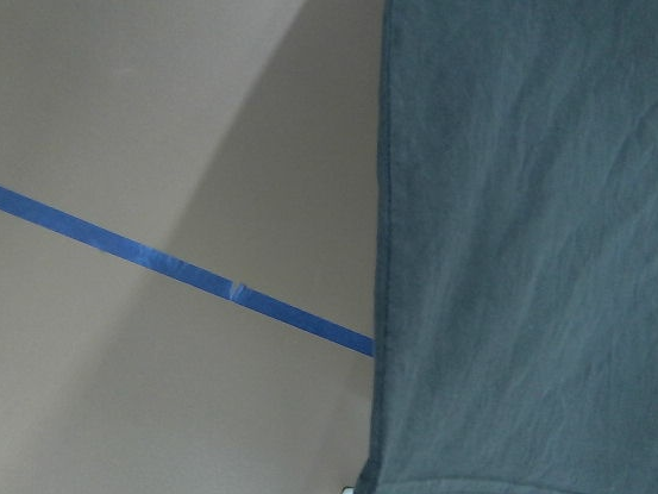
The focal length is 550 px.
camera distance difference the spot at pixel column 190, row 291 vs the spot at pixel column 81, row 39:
4.0 cm
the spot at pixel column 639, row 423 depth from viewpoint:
33.7 cm
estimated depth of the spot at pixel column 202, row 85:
25.9 cm
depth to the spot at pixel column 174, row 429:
29.4 cm
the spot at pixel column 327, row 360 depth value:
31.1 cm
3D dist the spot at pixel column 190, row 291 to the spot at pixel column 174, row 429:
7.7 cm
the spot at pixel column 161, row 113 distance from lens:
25.6 cm
